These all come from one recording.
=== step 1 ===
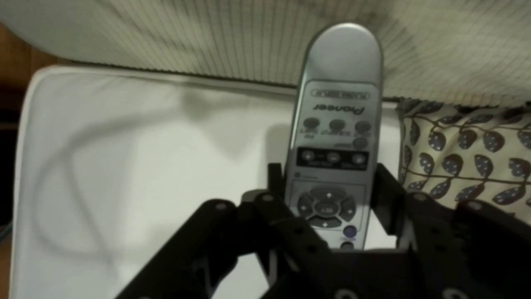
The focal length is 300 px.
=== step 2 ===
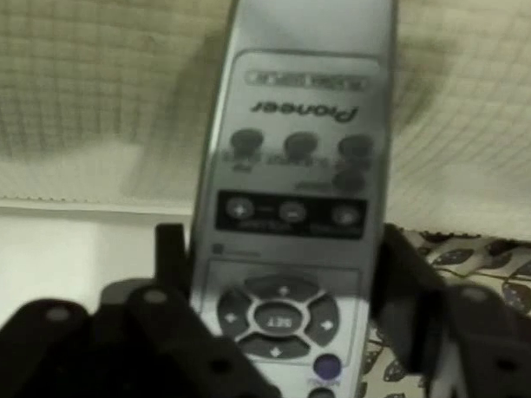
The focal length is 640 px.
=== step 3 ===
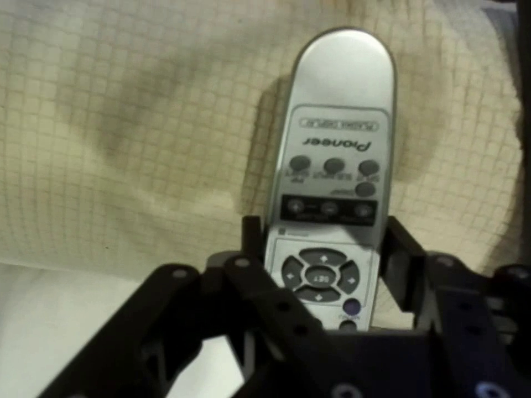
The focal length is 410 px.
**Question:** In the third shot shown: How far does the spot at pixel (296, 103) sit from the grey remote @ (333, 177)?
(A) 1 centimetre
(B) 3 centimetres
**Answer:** (B)

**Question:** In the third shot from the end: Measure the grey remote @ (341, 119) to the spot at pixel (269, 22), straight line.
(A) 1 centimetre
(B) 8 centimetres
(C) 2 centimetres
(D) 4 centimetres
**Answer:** (B)

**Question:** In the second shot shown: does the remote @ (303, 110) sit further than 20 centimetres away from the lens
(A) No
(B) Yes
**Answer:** (A)

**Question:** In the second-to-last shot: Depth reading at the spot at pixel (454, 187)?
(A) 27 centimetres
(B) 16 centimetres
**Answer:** (A)

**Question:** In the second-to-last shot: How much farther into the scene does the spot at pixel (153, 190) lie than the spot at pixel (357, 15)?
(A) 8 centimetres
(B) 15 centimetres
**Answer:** (B)

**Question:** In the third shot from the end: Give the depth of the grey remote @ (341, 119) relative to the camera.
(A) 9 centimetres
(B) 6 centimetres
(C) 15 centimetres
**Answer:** (C)

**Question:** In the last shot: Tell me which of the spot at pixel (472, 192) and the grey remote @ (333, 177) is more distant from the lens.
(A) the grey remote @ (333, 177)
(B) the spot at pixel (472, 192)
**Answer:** (B)

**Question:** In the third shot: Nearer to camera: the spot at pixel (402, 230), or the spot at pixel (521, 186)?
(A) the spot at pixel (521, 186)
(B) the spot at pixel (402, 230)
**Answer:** (B)

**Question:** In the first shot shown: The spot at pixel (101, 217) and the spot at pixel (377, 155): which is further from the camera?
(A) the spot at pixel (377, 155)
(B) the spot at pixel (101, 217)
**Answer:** (B)

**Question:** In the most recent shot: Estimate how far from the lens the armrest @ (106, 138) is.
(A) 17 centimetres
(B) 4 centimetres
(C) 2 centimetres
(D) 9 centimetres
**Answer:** (A)

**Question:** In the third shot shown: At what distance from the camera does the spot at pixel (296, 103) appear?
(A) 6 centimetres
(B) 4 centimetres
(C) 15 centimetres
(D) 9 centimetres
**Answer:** (C)

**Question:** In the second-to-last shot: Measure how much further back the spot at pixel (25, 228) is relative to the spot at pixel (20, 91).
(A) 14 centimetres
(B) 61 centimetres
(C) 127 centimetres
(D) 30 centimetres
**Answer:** (A)

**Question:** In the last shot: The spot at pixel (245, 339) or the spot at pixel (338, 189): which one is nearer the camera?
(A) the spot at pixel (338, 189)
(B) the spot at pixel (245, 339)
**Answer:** (B)

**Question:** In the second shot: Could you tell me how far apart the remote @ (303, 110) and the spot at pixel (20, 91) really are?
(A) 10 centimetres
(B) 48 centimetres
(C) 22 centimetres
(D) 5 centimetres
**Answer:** (A)

